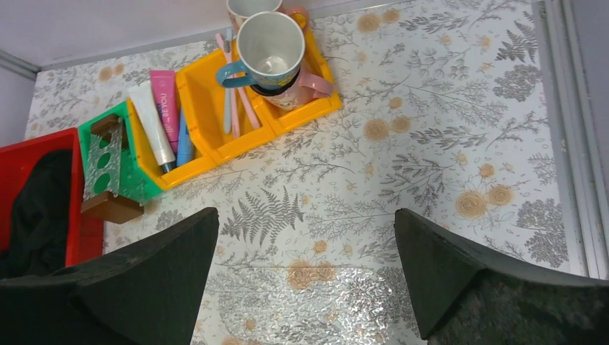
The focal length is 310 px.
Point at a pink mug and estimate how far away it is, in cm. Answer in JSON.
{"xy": [284, 98], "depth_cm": 46.6}
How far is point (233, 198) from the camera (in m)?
0.569
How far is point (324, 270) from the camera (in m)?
0.496
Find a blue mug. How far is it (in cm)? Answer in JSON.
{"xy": [269, 36], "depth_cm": 39.8}
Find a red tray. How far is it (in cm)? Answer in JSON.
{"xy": [21, 154], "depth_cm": 68.1}
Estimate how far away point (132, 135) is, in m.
0.561
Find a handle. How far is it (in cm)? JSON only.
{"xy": [231, 68], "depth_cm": 39.0}
